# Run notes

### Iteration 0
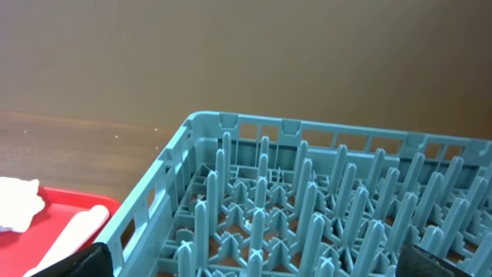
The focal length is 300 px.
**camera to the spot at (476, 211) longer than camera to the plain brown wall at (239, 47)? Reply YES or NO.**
NO

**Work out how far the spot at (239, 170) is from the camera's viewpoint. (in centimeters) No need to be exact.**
~47 cm

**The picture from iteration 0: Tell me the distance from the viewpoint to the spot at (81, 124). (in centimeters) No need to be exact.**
~63 cm

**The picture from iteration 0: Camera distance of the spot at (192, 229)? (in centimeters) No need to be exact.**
~36 cm


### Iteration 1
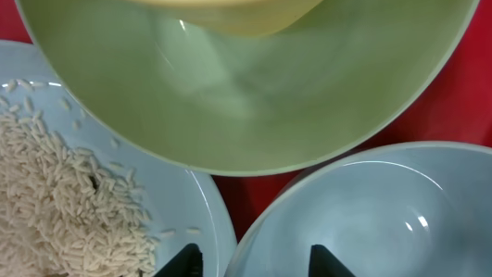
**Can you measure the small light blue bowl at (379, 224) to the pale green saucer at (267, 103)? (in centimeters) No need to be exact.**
~7 cm


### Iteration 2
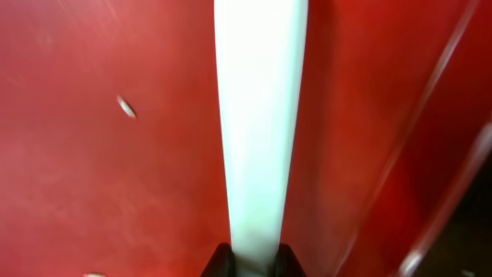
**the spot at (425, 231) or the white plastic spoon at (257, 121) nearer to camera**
the white plastic spoon at (257, 121)

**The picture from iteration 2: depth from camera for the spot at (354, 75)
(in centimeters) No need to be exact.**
~9 cm

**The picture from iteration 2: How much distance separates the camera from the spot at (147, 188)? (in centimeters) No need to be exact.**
~11 cm

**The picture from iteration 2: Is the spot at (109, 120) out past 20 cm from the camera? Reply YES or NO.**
NO

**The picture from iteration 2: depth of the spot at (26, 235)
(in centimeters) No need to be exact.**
~12 cm

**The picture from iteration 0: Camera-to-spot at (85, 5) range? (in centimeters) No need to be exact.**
~56 cm

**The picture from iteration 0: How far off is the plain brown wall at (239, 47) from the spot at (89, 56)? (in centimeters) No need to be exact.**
~30 cm

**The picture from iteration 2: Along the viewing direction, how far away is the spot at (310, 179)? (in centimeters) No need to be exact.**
~10 cm

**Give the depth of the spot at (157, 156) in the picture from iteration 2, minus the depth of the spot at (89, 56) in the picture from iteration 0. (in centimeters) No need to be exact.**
-50 cm

